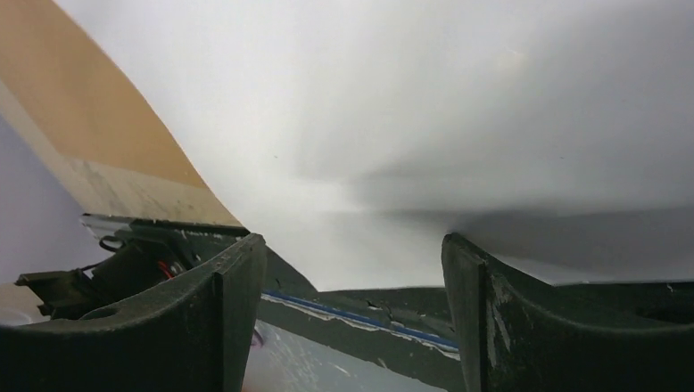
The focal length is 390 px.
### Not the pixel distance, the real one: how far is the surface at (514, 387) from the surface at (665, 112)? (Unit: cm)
7.3 cm

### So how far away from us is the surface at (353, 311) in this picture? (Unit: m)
0.260 m

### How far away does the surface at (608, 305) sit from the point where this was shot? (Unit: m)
0.132 m

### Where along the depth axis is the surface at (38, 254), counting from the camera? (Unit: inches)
25.6 in

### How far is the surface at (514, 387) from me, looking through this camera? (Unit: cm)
8.2 cm

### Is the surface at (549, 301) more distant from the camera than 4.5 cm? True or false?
true

